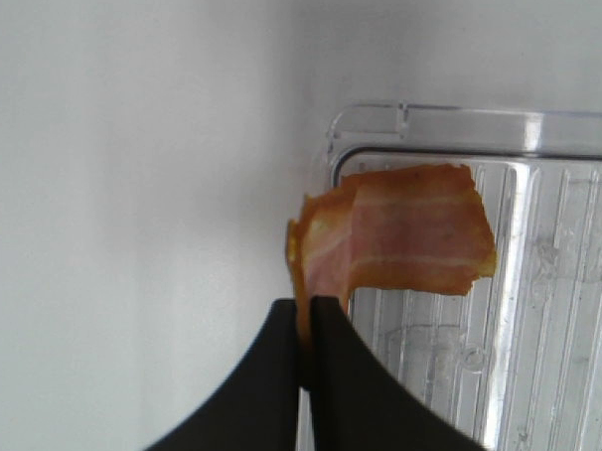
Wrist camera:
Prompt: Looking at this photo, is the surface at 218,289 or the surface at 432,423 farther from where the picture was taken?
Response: That would be the surface at 218,289.

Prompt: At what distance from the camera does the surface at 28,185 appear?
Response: About 17.4 cm.

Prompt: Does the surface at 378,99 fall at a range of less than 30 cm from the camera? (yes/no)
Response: yes

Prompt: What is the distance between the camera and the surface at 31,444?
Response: About 19.7 cm from the camera.

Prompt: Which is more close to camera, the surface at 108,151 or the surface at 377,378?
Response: The closer one is the surface at 377,378.

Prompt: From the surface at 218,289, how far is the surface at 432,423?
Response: They're about 12.7 cm apart.

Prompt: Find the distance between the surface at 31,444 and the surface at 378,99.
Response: Looks like 18.8 cm.

